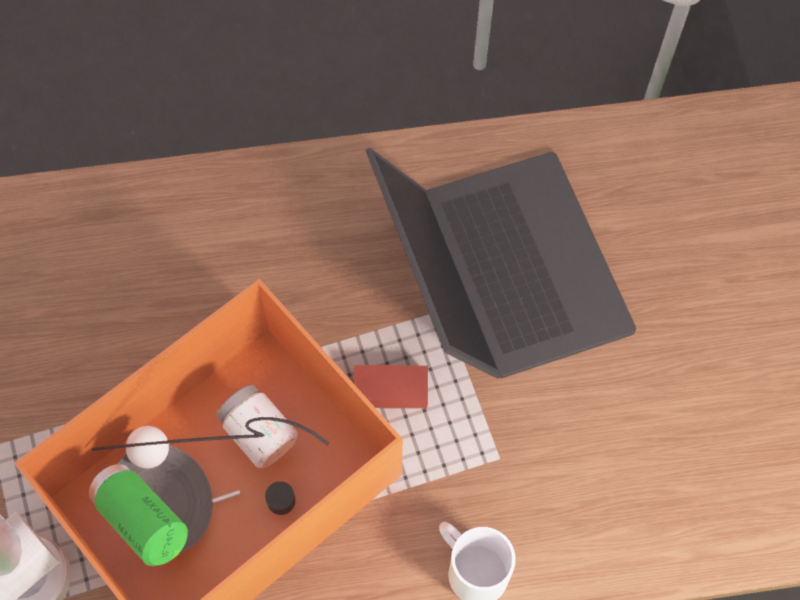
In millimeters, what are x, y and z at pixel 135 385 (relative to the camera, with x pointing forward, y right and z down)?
(1733, -353, 114)

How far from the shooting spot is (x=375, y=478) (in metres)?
1.74

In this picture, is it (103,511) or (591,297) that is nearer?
(103,511)

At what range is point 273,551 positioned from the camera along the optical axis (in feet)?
5.40

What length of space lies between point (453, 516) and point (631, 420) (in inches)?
11.62

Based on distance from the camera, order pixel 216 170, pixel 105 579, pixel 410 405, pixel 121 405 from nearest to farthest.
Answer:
pixel 105 579 → pixel 121 405 → pixel 410 405 → pixel 216 170

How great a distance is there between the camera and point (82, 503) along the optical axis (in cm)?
181.4

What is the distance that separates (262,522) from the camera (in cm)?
180.5

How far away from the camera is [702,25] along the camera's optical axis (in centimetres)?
268.8

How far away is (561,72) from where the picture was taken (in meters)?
2.86

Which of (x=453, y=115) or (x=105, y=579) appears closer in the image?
(x=105, y=579)

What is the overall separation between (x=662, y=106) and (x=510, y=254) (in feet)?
1.22

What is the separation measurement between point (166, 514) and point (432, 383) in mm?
455

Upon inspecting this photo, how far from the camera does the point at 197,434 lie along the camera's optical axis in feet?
6.09

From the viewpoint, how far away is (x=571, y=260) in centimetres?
196.1

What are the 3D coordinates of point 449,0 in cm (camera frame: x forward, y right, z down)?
(293.7, 11.2, -67.8)

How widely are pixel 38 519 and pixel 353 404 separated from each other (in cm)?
47.1

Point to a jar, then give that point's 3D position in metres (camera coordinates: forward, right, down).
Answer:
(138, 515), at (1.623, -0.327, 0.269)
